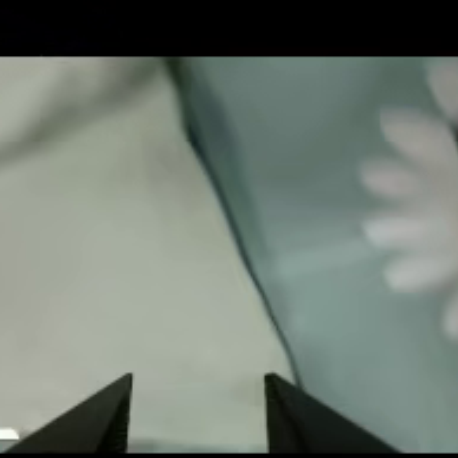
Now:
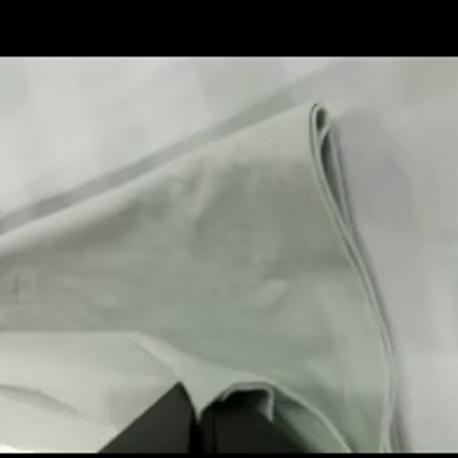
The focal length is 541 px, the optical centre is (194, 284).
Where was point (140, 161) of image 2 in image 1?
out of view
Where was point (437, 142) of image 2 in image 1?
out of view
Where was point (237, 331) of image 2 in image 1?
out of view
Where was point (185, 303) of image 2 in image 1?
out of view
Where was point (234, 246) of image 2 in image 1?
out of view
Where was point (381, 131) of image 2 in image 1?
out of view
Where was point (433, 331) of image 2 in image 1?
out of view
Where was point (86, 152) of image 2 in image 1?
out of view
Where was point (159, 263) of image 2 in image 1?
out of view
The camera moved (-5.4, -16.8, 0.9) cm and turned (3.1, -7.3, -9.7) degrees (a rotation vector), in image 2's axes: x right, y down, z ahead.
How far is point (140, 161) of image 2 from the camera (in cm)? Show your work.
Same point in image 1: out of view, so can't triangulate
Estimated depth ≈ 26.5 cm
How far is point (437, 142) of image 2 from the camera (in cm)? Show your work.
Same point in image 1: out of view, so can't triangulate
Estimated depth ≈ 17.3 cm
